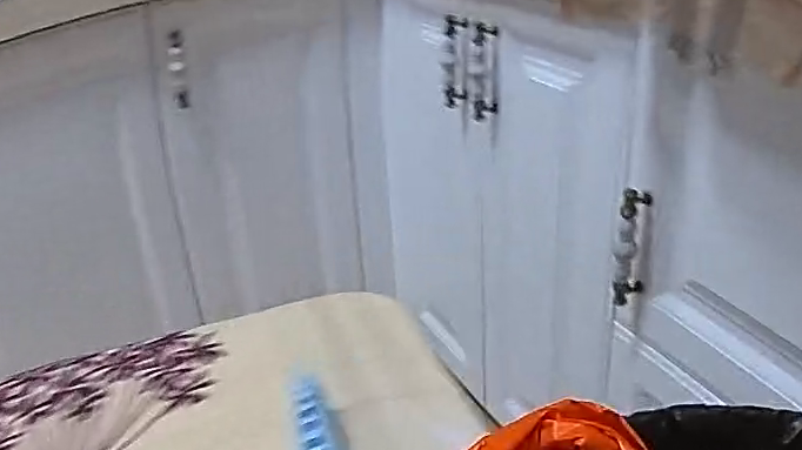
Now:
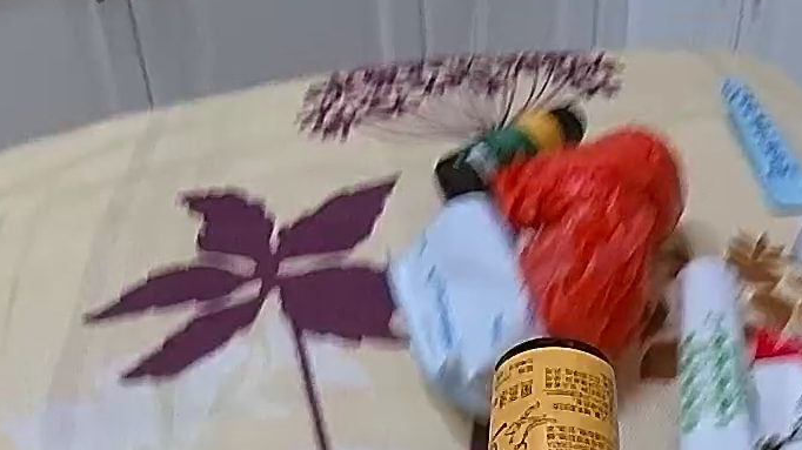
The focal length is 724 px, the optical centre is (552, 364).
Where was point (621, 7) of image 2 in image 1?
[379, 158]
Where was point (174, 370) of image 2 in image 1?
out of view
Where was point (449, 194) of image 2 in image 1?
out of view
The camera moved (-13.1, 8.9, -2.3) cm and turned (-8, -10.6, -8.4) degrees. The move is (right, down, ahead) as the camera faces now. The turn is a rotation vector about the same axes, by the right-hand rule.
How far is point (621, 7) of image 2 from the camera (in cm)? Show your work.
In image 1: (379, 158)
Lens distortion: too large to triangulate
Depth ≈ 112.0 cm
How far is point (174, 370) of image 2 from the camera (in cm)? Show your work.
In image 1: out of view, so can't triangulate
Depth ≈ 20.5 cm
